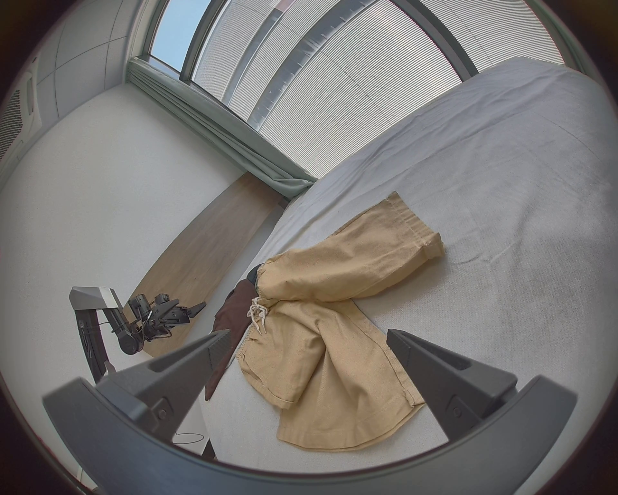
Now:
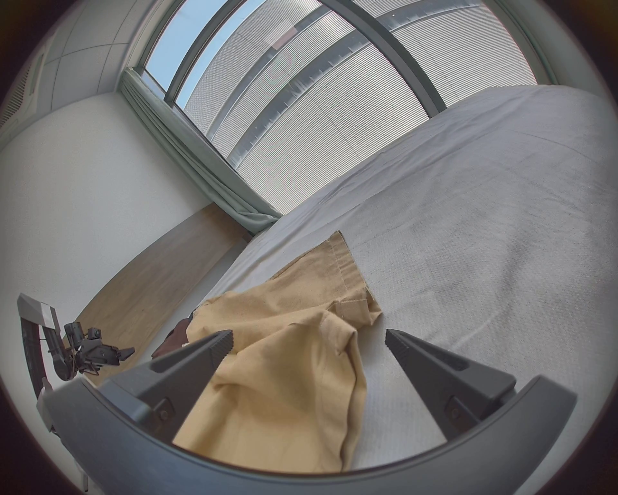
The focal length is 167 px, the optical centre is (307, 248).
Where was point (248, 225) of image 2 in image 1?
[284, 191]
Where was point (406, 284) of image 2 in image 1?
[458, 227]
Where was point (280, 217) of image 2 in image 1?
[315, 180]
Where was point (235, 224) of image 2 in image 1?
[271, 191]
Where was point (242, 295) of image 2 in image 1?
[314, 248]
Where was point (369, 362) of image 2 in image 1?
[441, 274]
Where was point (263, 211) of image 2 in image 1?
[298, 176]
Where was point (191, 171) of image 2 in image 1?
[221, 144]
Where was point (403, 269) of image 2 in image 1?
[455, 218]
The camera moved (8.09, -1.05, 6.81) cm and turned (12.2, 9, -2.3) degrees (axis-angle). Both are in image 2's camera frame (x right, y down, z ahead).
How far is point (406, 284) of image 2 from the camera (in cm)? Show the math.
Match in image 1: (458, 227)
Lens distortion: too large to triangulate
Depth ≈ 13.1 cm
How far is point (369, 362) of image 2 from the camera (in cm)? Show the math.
Match in image 1: (441, 274)
Lens distortion: too large to triangulate
Depth ≈ 10.2 cm
